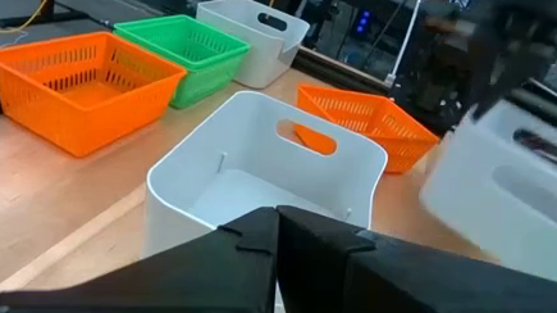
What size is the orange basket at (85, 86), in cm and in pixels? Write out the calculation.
True size ~ 17.1 cm
Edge pixels: (2, 109), (181, 77)
Size in the image = sqrt((181 - 2)**2 + (109 - 77)**2) = 182 px
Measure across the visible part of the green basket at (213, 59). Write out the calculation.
True size ~ 12.3 cm
Edge pixels: (165, 16), (220, 89)
Size in the image = sqrt((220 - 165)**2 + (89 - 16)**2) = 91 px
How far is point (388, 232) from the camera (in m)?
0.408
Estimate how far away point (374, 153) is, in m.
0.362
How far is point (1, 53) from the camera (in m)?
0.369
